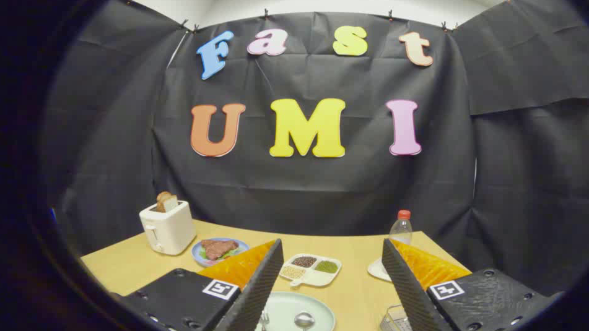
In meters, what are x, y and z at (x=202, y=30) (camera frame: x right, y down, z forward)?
(-0.731, -1.025, 0.944)

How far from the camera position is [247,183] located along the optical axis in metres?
0.946

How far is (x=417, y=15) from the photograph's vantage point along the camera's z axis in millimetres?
723

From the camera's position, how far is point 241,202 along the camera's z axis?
949 millimetres

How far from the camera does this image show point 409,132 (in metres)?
0.828

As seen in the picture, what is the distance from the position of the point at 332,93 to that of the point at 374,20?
2.112 feet

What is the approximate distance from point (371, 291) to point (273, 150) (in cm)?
76.4

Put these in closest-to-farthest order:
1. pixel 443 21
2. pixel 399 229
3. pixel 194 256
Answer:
pixel 399 229 < pixel 194 256 < pixel 443 21

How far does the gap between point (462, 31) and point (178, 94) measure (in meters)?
1.814

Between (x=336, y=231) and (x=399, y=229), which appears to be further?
(x=336, y=231)

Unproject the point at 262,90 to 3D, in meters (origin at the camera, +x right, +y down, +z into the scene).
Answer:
(-0.172, -0.415, 0.916)

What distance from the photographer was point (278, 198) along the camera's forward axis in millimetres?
926

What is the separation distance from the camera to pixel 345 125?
2.898 feet

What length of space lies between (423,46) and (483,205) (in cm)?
110.1

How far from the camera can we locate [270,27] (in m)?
0.884

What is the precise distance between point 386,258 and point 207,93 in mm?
1126

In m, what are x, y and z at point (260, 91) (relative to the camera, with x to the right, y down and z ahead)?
(-0.185, -0.408, 0.920)

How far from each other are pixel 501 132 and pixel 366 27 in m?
0.988

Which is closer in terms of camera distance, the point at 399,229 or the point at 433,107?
the point at 399,229

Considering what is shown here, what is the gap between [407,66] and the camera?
2.653 feet

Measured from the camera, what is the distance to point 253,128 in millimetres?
937

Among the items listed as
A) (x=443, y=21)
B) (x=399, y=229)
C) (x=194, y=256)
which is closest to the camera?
(x=399, y=229)

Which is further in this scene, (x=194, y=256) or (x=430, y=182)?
(x=430, y=182)
